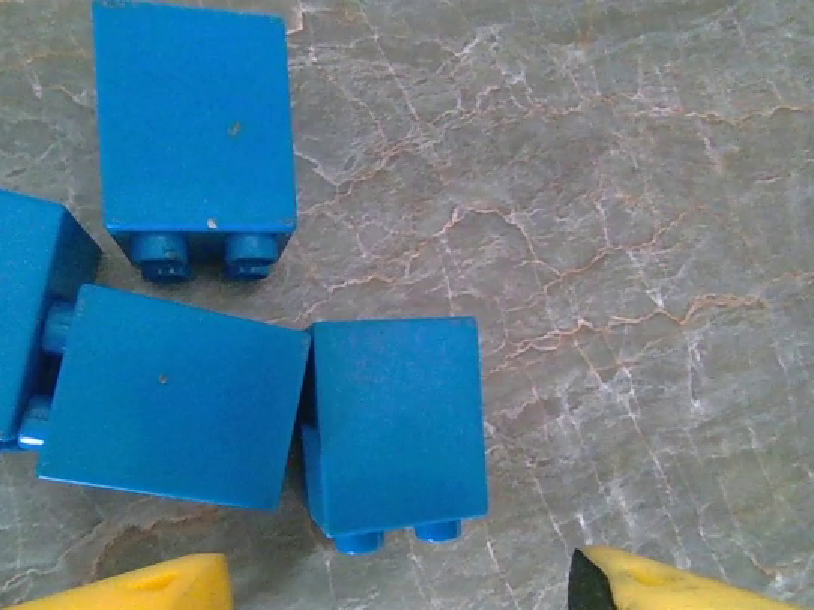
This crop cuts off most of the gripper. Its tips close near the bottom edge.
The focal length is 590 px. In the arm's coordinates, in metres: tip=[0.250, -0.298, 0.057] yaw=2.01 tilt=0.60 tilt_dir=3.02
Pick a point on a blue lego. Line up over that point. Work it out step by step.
Blue lego: at (174, 404)
Going straight down, the gripper lands at: (365, 552)
Gap right in the image ≈ -0.034 m
Gap up in the image ≈ 0.028 m
Image right, in the arm's axes = (cos(yaw), sin(yaw)) = (cos(2.01), sin(2.01)) = (-0.425, 0.905)
Image up, in the arm's axes = (-sin(yaw), cos(yaw)) = (-0.905, -0.425)
Move = gap right × image right + gap up × image up = -0.034 × (-0.425, 0.905) + 0.028 × (-0.905, -0.425) = (-0.011, -0.043) m
New position = tip + move = (0.250, -0.298) + (-0.011, -0.043) = (0.239, -0.341) m
Distance to move = √((-0.011)² + (-0.043)²) = 0.044 m
Lined up already (within 0.02 m)? 0.044 ≥ 0.02, so no
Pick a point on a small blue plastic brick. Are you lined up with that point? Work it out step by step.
Small blue plastic brick: at (191, 78)
Going straight down, the gripper lands at: (365, 552)
Gap right in the image ≈ -0.032 m
Gap up in the image ≈ 0.083 m
Image right, in the arm's axes = (cos(yaw), sin(yaw)) = (cos(2.01), sin(2.01)) = (-0.425, 0.905)
Image up, in the arm's axes = (-sin(yaw), cos(yaw)) = (-0.905, -0.425)
Move = gap right × image right + gap up × image up = -0.032 × (-0.425, 0.905) + 0.083 × (-0.905, -0.425) = (-0.062, -0.064) m
New position = tip + move = (0.250, -0.298) + (-0.062, -0.064) = (0.188, -0.362) m
Distance to move = √((-0.062)² + (-0.064)²) = 0.089 m
Lined up (within 0.02 m)? 0.089 ≥ 0.02, so no
